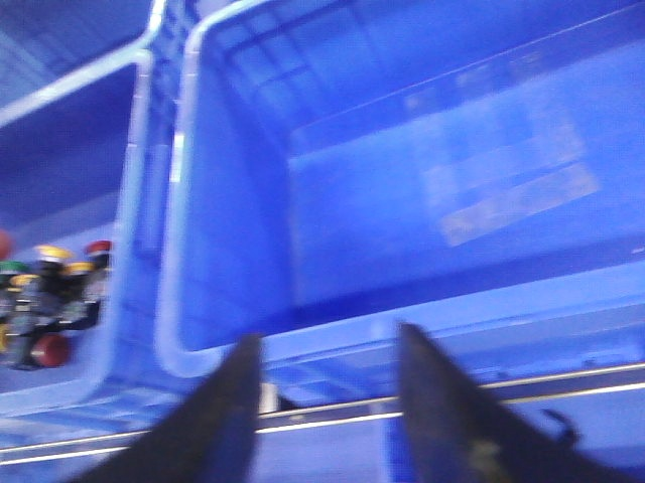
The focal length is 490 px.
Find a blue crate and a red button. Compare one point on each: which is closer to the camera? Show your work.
Blue crate: pixel (426, 163), depth ≈ 47.7 cm
Red button: pixel (50, 351), depth ≈ 56.3 cm
Compare the depths: 47.7 < 56.3
Closer to the camera: blue crate
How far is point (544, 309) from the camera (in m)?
0.225
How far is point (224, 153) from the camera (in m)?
0.429
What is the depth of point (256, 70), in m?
0.495
